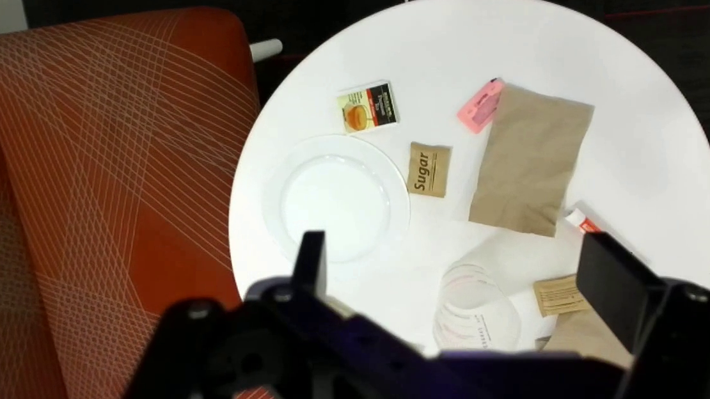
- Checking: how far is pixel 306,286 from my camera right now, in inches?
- 4.9 in.
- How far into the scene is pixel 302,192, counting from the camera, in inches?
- 23.6 in.
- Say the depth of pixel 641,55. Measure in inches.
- 20.6 in.
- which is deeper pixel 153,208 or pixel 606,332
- Pixel 153,208.
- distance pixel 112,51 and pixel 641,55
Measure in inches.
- 33.5 in.
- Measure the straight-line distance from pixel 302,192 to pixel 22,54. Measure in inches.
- 26.9 in.
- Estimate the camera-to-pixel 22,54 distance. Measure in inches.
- 35.1 in.
